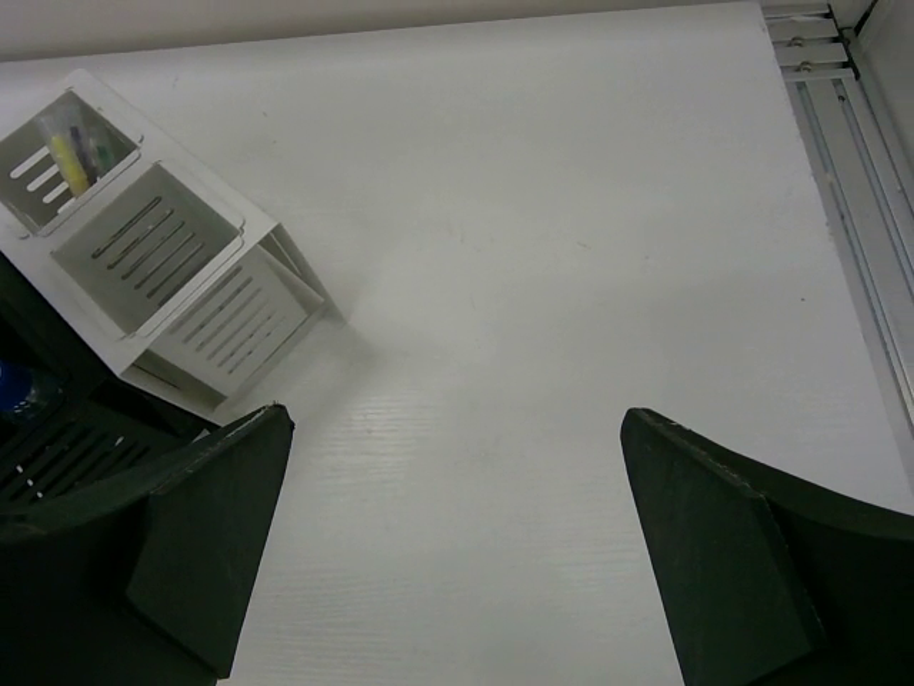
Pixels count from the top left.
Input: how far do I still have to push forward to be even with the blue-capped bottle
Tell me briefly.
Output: Approximately 8.1 cm.
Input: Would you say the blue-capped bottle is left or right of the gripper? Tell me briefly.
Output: Left!
